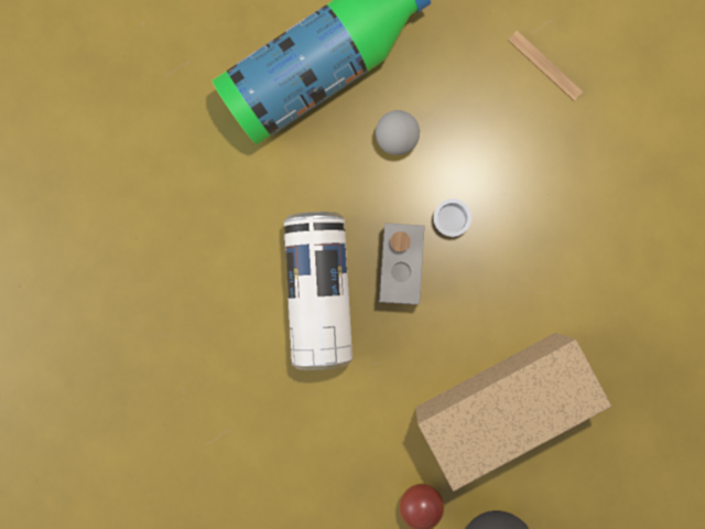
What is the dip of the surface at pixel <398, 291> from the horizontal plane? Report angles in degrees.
0

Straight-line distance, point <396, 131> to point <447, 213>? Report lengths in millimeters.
90

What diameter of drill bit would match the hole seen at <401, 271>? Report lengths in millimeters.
18

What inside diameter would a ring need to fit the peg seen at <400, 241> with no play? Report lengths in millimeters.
18

